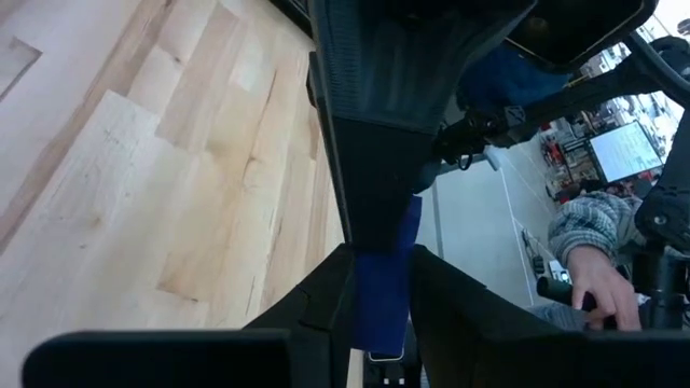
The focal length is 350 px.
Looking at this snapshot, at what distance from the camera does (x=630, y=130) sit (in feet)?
11.95

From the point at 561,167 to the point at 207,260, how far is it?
448.3 centimetres

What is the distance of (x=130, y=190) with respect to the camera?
0.26 metres

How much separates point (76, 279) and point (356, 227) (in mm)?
219

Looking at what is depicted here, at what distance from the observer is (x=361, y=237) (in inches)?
3.67

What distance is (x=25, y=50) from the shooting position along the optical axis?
0.794 ft

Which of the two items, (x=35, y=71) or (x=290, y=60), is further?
(x=290, y=60)

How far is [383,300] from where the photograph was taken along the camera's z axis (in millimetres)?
97

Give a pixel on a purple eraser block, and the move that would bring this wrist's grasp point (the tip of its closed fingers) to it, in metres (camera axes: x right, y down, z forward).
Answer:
(385, 274), offset (0.000, 0.002, -0.012)

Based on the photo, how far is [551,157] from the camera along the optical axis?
4076mm

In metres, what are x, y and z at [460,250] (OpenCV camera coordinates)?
(0.729, 0.339, 2.249)

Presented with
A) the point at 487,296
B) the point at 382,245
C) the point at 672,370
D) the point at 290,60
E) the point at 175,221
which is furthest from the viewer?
the point at 290,60

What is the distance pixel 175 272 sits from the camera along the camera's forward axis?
0.26m

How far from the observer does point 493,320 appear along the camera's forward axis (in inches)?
2.41

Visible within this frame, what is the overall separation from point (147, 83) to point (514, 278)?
2.91m

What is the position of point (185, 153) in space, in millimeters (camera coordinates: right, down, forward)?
(-142, -39, 306)

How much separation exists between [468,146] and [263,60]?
1.530 feet

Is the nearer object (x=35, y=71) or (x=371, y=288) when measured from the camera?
(x=371, y=288)
